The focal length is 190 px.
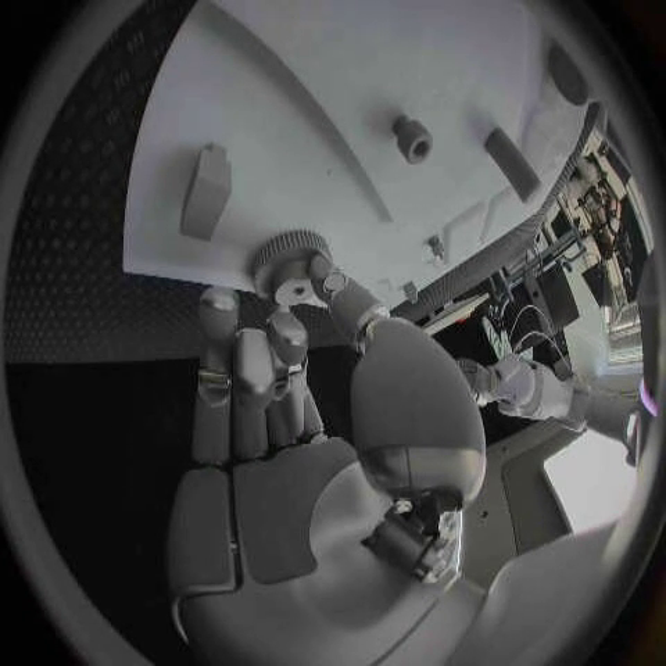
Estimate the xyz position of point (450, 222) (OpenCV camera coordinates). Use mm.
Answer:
(127, -90, 156)

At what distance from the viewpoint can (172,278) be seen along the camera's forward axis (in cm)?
9.4

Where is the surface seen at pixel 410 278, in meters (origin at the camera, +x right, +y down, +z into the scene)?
(0.121, -0.063, 0.254)

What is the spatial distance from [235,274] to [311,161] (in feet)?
0.26

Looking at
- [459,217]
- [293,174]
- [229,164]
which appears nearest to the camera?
[229,164]

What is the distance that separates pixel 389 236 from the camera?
5.90 inches

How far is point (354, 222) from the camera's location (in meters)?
0.12

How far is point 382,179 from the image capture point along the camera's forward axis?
0.271 ft

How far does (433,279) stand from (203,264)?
342 millimetres

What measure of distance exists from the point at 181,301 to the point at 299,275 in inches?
3.84

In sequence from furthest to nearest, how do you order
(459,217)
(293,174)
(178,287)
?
(459,217) → (178,287) → (293,174)

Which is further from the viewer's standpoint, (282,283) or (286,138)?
(282,283)

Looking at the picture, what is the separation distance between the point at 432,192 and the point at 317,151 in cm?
8.3

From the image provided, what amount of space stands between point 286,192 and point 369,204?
2.24 inches

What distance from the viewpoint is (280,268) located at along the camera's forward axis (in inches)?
4.64

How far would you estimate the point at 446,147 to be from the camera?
0.07 metres

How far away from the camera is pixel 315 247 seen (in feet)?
0.37

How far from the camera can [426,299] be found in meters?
0.43

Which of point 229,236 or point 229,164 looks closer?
point 229,164

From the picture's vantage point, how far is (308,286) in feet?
0.42

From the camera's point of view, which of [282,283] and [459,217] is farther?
[459,217]

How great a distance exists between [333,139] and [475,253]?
0.33 m

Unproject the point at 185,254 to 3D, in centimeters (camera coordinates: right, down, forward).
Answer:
(-8.2, -3.6, 8.6)
